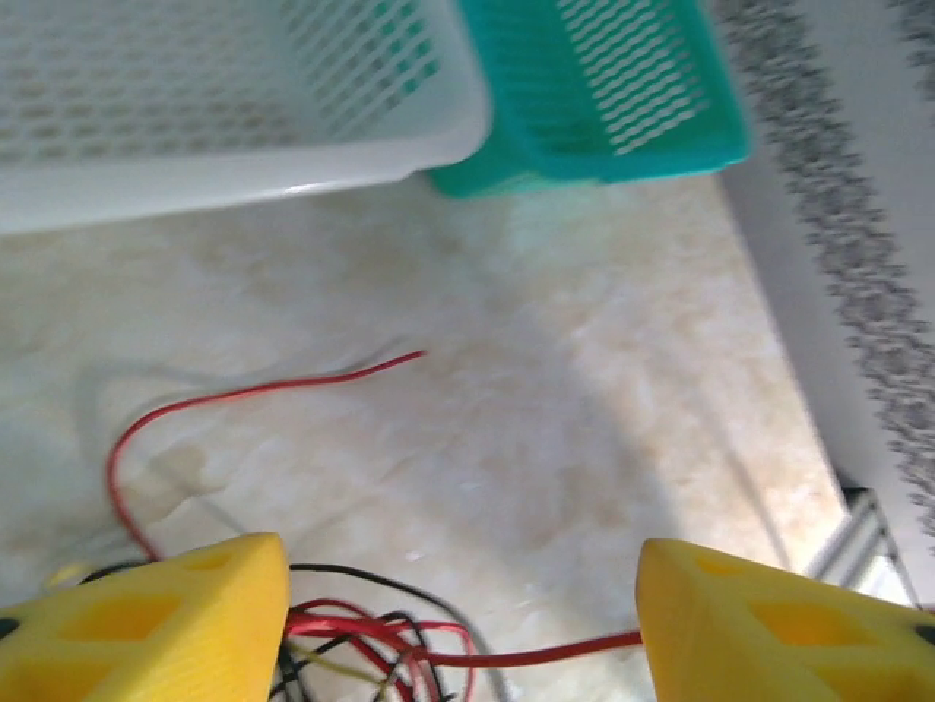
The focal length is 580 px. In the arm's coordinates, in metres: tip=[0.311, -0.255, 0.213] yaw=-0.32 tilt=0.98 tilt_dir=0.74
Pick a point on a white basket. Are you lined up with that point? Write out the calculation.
White basket: at (143, 106)
Going straight down, the gripper lands at: (188, 561)
Error right in the picture ≈ -0.057 m
Error up in the picture ≈ 0.204 m
Picture right, in the arm's axes = (cos(yaw), sin(yaw)) = (cos(-0.32), sin(-0.32)) = (0.949, -0.315)
Picture up, in the arm's axes = (-sin(yaw), cos(yaw)) = (0.315, 0.949)
Move = error right × picture right + error up × picture up = -0.057 × (0.949, -0.315) + 0.204 × (0.315, 0.949) = (0.010, 0.212) m
New position = tip + move = (0.311, -0.255) + (0.010, 0.212) = (0.321, -0.043) m
Length of the move = √(0.010² + 0.212²) = 0.212 m
Lined up (within 0.02 m)? 0.212 ≥ 0.02, so no
